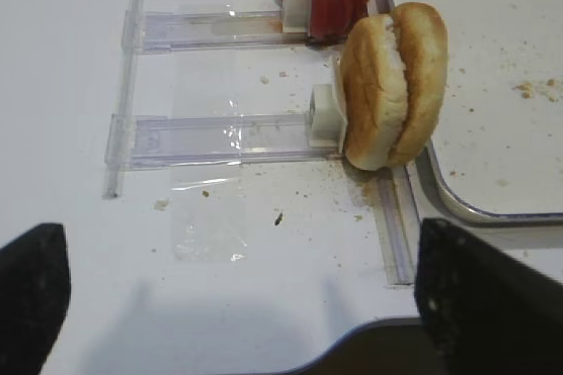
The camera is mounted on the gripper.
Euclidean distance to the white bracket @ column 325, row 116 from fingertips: 0.183 meters.
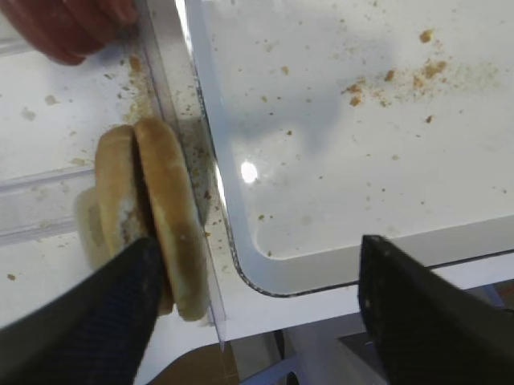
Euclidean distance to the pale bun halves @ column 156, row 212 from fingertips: 0.043 meters.
